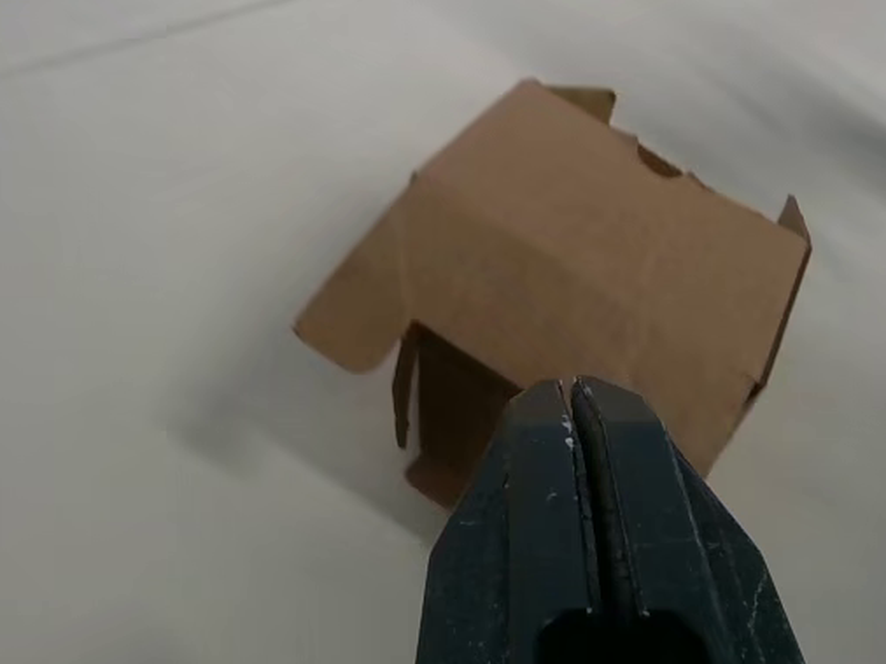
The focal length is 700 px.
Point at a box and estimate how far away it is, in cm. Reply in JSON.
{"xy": [547, 249], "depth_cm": 16.4}
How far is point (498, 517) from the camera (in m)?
0.067
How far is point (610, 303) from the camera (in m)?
0.159
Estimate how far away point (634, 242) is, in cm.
17.5
